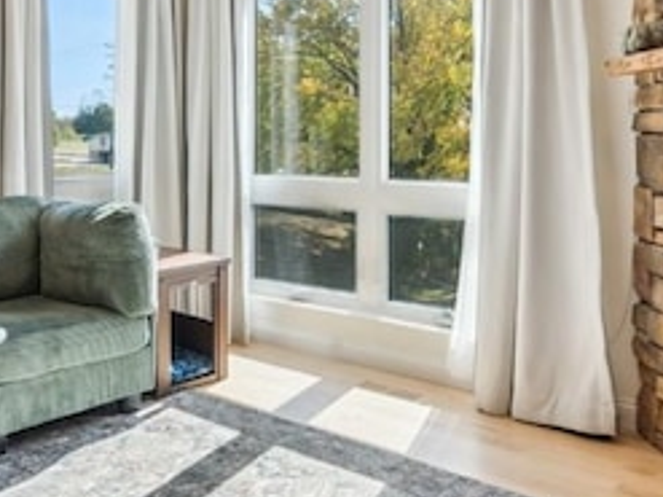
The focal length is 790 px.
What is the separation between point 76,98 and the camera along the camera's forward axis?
390cm

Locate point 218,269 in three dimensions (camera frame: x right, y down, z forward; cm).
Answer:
(-51, 9, 349)

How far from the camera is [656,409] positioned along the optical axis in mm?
2976

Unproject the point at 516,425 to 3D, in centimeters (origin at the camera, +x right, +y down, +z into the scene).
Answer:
(67, 64, 318)

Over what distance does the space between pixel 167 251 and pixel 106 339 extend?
970 mm

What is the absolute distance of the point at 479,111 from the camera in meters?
3.25

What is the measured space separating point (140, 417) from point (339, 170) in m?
1.57

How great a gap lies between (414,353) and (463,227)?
2.01 ft

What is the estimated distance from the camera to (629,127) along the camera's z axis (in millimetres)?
3040

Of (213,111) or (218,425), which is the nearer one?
(218,425)

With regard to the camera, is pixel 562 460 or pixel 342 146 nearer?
pixel 562 460

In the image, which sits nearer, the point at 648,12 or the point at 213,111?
the point at 648,12

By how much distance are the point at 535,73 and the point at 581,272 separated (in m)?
0.76

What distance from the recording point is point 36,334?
8.83 feet

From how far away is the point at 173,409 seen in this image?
3.12m

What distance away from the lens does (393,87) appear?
3.75m

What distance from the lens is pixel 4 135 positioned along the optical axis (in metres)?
3.40

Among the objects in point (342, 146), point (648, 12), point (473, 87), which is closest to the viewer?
point (648, 12)

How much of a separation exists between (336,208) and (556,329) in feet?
4.12

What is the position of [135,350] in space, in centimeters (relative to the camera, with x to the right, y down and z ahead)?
(-76, 38, 304)

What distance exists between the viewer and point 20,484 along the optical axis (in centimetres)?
243

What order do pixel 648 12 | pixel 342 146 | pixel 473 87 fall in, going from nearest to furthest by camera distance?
1. pixel 648 12
2. pixel 473 87
3. pixel 342 146

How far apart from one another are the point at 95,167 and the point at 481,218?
2023 millimetres
